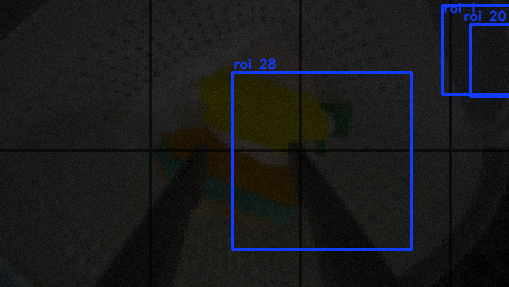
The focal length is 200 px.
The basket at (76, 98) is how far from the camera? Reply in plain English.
It's about 15.2 centimeters away.
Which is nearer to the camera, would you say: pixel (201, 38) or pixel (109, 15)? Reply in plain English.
The closer one is pixel (109, 15).
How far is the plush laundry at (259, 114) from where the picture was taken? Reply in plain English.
15.9 centimeters.
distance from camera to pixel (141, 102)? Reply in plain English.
Its depth is about 21.9 centimeters.
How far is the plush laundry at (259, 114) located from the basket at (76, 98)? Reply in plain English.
I'd say 14.7 centimeters.
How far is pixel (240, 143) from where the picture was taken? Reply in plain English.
I'd estimate 16.1 centimeters.
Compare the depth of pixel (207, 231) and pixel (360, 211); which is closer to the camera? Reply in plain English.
Pixel (360, 211) is closest.
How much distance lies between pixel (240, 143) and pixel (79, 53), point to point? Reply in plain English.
I get 11.9 centimeters.
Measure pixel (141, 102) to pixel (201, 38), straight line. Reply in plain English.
Straight line: 10.1 centimeters.
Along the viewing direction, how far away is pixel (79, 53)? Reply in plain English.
Looks like 11.4 centimeters.
